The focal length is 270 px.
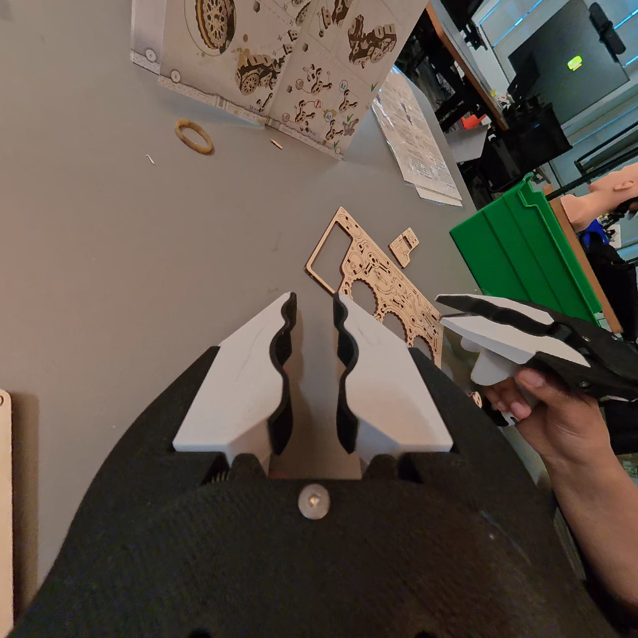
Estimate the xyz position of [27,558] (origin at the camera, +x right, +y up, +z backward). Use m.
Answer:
(-0.085, -0.070, -0.078)

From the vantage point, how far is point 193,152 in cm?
16.1

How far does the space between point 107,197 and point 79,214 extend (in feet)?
0.049

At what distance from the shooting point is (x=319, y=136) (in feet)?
0.788

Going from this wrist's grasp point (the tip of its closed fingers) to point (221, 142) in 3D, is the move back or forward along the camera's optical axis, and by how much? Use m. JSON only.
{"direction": "forward", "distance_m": 0.025}

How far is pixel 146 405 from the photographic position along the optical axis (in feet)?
0.353

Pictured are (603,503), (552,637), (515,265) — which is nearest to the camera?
(552,637)

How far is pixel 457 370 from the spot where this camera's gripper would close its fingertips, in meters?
0.208

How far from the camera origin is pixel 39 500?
0.083 meters

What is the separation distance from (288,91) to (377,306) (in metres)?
0.178

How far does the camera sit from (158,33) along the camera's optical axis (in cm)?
14.9

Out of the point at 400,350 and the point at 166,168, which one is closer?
the point at 400,350

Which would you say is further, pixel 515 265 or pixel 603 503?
pixel 515 265

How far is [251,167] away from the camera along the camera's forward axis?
0.614 ft

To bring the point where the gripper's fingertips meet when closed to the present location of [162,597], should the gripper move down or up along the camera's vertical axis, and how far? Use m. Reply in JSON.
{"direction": "down", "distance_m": 0.056}

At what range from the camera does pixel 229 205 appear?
16.5cm

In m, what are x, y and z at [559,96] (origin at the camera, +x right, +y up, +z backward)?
(3.853, 3.560, -4.290)

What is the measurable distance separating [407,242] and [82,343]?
29.3cm

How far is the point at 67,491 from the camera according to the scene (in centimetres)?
8.7

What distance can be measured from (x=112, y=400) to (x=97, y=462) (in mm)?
21

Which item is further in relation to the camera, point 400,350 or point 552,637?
point 400,350

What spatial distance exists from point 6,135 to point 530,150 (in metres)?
3.528

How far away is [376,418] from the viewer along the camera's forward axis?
70mm

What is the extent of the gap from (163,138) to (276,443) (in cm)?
17.4

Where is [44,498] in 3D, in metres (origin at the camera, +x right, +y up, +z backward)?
(-0.086, -0.056, -0.084)

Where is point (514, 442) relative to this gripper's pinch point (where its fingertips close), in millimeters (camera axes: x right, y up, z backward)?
(228, -159, -160)

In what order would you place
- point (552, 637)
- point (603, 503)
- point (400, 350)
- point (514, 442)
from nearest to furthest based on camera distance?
point (552, 637)
point (400, 350)
point (603, 503)
point (514, 442)
